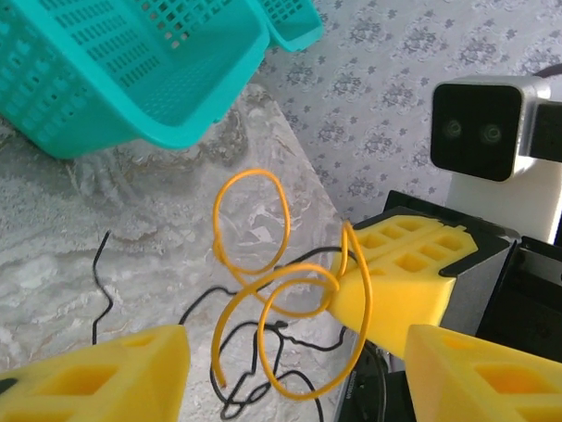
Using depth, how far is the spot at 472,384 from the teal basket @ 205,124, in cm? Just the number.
19.2
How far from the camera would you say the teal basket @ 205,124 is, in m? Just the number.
0.217
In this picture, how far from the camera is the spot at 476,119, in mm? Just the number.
155
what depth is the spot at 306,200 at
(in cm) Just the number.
54.0
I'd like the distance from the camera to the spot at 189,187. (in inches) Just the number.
13.5
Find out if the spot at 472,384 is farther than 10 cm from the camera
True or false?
False.
